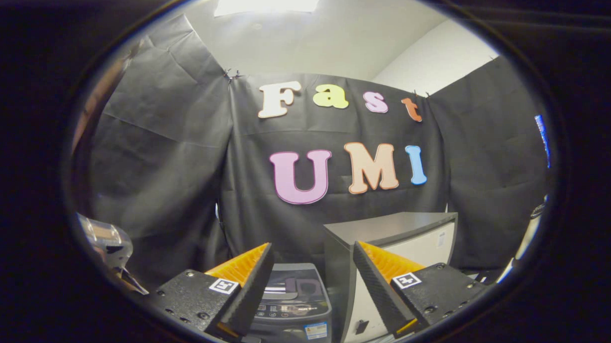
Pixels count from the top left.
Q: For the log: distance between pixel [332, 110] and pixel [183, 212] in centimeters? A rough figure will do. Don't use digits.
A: ninety-five centimetres
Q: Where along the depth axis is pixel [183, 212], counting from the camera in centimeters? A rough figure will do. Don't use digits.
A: forty-six centimetres
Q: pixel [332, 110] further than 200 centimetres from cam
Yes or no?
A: no
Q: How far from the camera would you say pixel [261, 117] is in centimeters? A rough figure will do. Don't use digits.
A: eighty-three centimetres
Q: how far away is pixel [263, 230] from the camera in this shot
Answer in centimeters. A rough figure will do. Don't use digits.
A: seventy-one centimetres
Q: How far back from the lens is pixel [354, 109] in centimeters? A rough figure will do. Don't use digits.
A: ninety-four centimetres
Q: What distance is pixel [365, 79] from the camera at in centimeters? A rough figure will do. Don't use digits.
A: two hundred thirty-three centimetres
